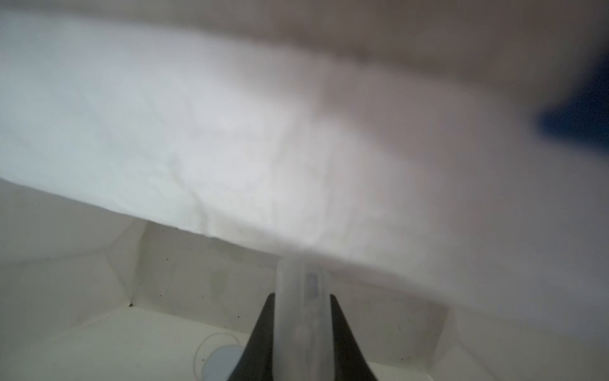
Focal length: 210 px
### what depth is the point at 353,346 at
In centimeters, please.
6.7 centimeters

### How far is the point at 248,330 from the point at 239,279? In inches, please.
1.8 inches

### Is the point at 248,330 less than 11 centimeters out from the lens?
no

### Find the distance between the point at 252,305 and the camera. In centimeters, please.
20.8 centimeters

